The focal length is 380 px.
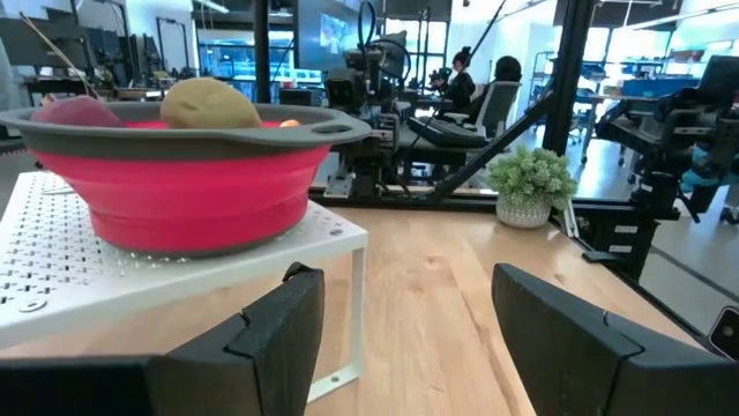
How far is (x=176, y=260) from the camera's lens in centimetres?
22.0

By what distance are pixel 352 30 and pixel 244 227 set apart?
129.1cm

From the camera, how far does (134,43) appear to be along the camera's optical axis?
425.6 centimetres

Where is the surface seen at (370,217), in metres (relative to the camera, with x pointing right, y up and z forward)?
(-0.004, -0.011, 0.698)

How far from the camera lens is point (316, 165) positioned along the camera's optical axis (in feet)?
0.773

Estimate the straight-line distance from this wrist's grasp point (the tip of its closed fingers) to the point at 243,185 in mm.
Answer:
122

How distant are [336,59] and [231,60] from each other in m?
3.818

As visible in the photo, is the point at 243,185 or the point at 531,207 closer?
the point at 243,185

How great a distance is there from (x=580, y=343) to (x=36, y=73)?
5176mm

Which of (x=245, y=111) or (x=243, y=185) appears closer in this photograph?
(x=243, y=185)

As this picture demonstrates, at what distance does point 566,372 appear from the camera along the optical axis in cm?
7.2

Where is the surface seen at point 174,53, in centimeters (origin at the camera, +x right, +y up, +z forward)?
(-240.9, 192.5, 451.5)

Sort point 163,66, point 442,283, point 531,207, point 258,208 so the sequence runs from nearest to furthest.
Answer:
point 258,208 → point 442,283 → point 531,207 → point 163,66

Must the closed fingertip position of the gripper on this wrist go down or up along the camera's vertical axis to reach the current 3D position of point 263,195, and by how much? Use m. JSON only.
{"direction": "up", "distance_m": 0.028}

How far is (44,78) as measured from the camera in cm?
363.8

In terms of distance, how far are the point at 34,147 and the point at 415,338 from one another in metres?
0.326

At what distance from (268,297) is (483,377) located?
30.0 centimetres

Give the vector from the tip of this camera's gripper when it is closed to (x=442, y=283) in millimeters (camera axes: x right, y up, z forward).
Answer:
(81, -74, 372)

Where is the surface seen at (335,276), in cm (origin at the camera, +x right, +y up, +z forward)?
(-4.8, -8.4, 48.6)

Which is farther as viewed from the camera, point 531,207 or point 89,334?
point 531,207

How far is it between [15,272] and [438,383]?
300 mm

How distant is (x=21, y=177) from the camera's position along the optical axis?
1.209 feet

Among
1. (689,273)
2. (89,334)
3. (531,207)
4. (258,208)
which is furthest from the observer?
(689,273)

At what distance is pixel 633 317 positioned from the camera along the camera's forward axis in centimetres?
42.4

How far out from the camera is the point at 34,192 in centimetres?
32.6

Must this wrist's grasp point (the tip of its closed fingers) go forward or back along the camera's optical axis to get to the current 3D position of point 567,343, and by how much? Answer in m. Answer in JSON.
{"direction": "back", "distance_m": 0.038}

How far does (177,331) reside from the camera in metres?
0.369
